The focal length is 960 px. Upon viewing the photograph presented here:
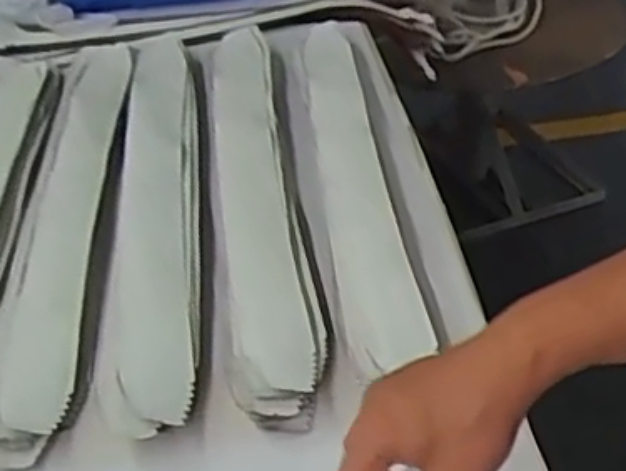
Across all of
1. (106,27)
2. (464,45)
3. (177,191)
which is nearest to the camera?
(177,191)

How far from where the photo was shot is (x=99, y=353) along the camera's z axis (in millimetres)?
730

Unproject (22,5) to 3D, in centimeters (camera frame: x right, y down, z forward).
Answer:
(-34.6, -27.4, 118.5)

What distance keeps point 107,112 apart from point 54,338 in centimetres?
29.5

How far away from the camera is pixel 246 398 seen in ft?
2.180

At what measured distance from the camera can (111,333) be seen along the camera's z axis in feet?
2.406

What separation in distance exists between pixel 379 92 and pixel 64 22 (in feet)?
1.253

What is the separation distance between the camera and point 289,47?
43.38 inches

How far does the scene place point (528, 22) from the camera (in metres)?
1.831

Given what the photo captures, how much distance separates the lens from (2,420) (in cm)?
65.7

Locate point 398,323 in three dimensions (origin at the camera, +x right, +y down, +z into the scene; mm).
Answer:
(63, 65, 708)

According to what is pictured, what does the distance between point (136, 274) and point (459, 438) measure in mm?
367

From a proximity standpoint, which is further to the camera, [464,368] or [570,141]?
[570,141]

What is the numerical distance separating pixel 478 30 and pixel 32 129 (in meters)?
1.068

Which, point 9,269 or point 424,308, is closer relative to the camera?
point 424,308

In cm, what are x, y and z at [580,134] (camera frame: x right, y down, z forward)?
(61.7, -23.4, 219.7)

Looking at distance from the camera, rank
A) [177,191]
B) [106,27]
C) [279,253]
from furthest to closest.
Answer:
[106,27], [177,191], [279,253]

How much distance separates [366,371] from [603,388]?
0.212 metres

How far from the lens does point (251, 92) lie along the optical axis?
0.934m

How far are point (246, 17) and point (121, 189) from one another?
396 mm

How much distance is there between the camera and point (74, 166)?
88.3 cm

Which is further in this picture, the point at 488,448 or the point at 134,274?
the point at 134,274

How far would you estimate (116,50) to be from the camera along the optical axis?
1.085 meters
